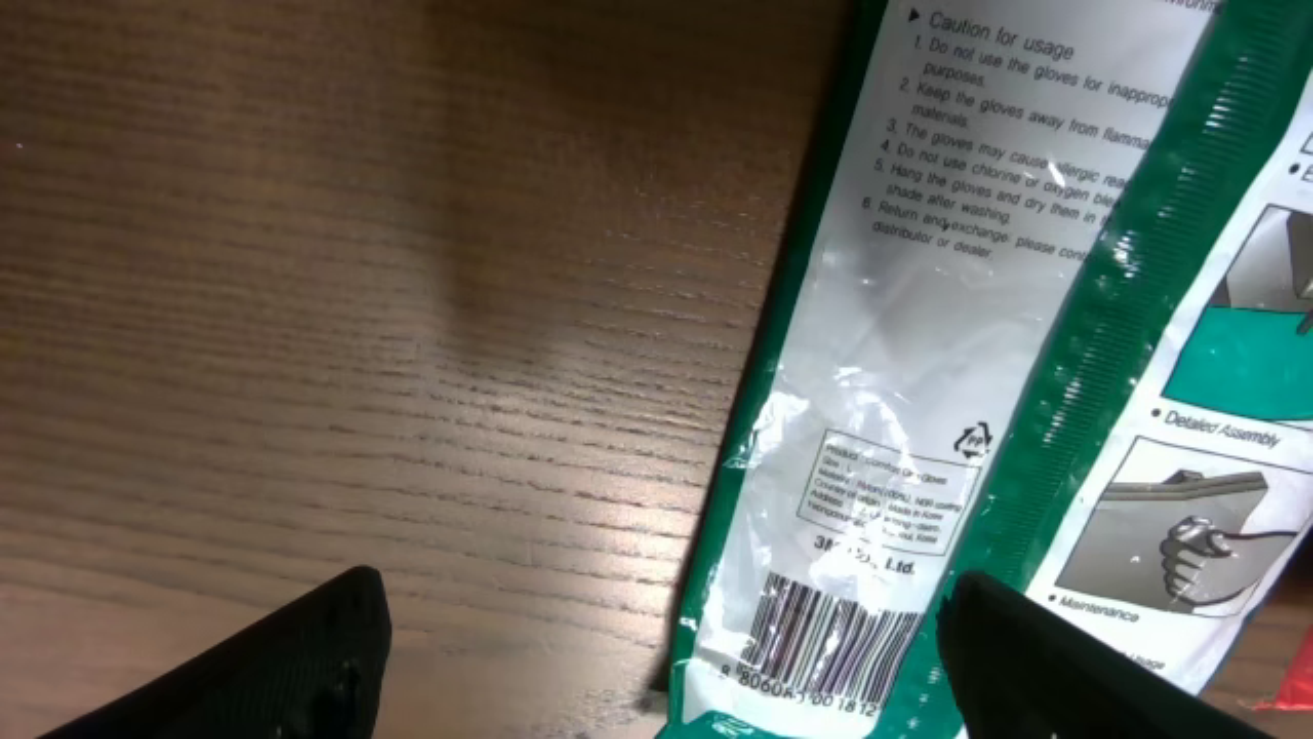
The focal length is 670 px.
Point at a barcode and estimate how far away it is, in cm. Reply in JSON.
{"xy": [827, 647], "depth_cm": 15.2}
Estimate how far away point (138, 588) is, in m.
0.157
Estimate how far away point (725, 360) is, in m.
0.139
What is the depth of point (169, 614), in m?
0.160
